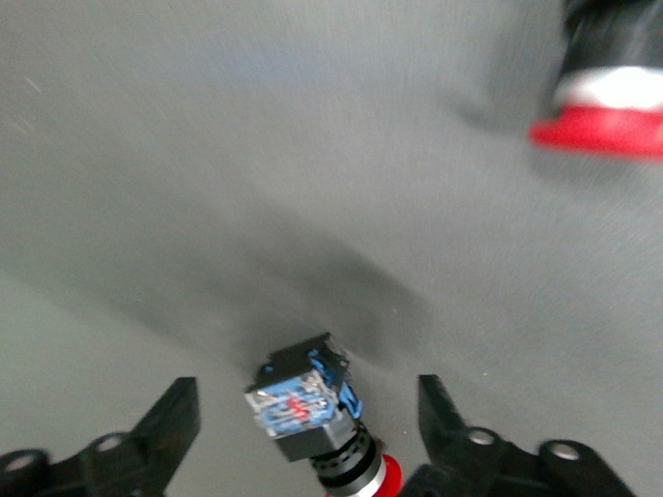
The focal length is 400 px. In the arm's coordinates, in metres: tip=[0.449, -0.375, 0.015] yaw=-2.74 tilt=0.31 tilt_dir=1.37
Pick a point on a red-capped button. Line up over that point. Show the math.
Red-capped button: pixel (303, 401)
Going straight down, the gripper lands at: (309, 404)
Error right in the image ≈ -0.001 m
Error up in the image ≈ 0.008 m
Image right, in the arm's axes = (cos(yaw), sin(yaw)) = (cos(-2.74), sin(-2.74)) = (-0.920, -0.391)
Image up, in the arm's axes = (-sin(yaw), cos(yaw)) = (0.391, -0.920)
Move = error right × image right + error up × image up = -0.001 × (-0.920, -0.391) + 0.008 × (0.391, -0.920) = (0.004, -0.007) m
Goal = tip + move = (0.449, -0.375) + (0.004, -0.007) = (0.453, -0.382) m
Length of the move = √(0.004² + (-0.007)²) = 0.008 m
Lined up to begin with (within 0.02 m)? 0.008 < 0.02, so yes
